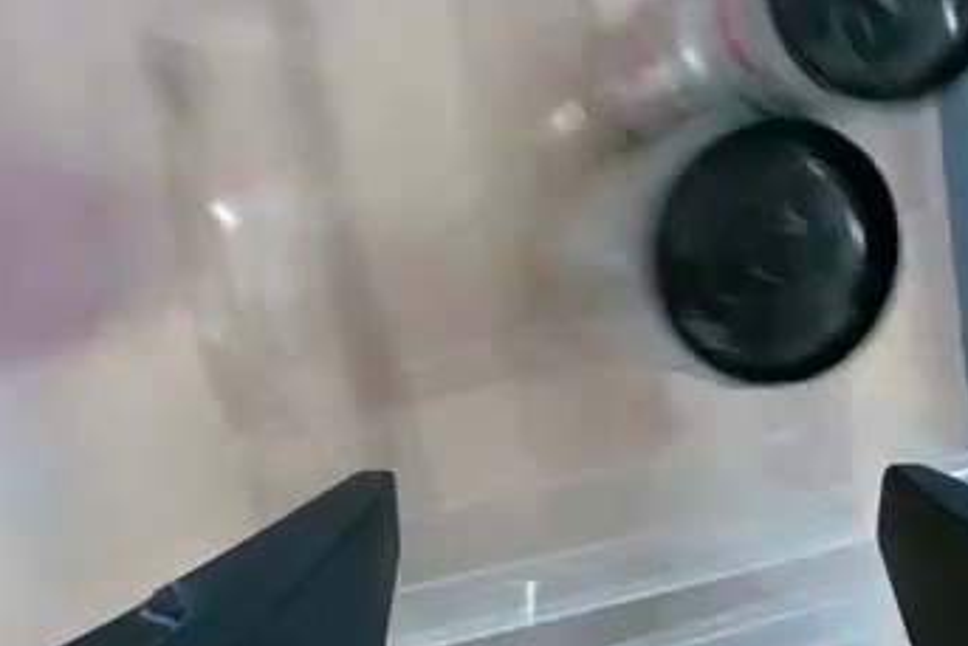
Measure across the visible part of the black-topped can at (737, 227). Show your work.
Physical size ≈ 5.2 cm
Endpoints: (737, 119), (737, 382)
Size in pixels = 382 - 119 = 263 px
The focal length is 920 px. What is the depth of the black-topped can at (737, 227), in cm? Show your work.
Depth = focal length · physical size / size in pixels = 920 · 5.2 / 263 = 18.2 cm
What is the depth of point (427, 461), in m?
0.33
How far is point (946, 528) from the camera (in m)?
0.09
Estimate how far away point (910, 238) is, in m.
0.36
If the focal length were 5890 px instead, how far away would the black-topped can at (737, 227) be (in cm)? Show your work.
Depth = focal length · physical size / size in pixels = 5890 · 5.2 / 263 = 116.5 cm
